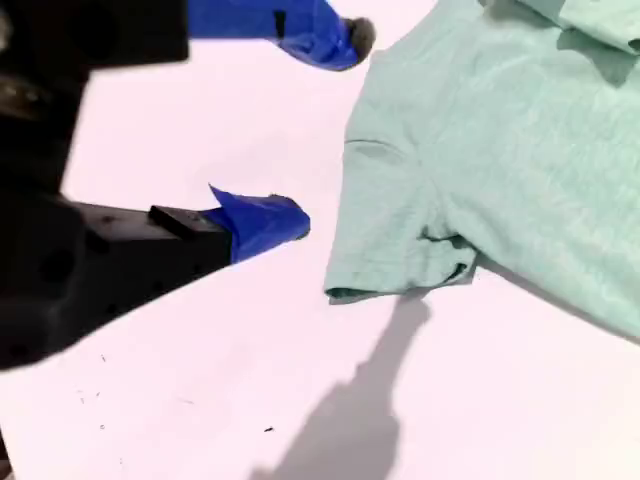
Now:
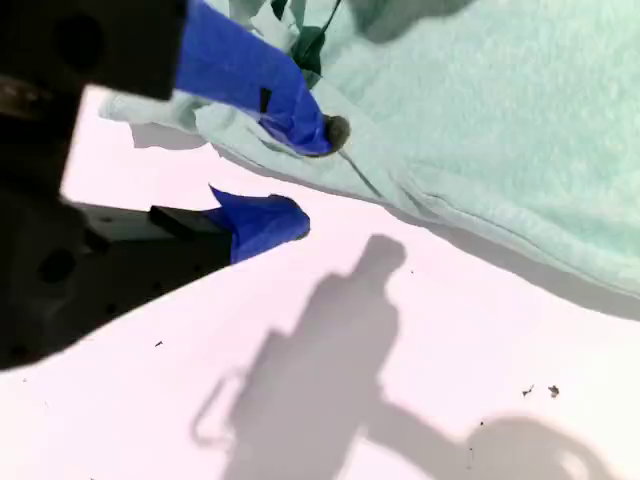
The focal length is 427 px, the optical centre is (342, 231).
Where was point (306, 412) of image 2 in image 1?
out of view
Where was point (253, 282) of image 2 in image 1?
[396, 377]
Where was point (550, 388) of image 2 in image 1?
out of view
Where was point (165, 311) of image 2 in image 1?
[278, 384]
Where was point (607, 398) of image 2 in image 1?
out of view
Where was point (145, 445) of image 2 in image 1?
out of view
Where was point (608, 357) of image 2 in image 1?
out of view
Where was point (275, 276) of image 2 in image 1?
[428, 377]
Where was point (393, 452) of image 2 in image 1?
out of view
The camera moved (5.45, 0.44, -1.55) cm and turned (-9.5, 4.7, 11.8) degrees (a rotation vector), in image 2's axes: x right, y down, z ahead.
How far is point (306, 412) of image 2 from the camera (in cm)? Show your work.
Match in image 1: out of view, so can't triangulate
Depth by eye ≈ 16.3 cm
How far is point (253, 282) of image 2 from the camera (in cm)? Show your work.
Match in image 1: (396, 377)
Lens distortion: too large to triangulate
Depth by eye ≈ 18.6 cm
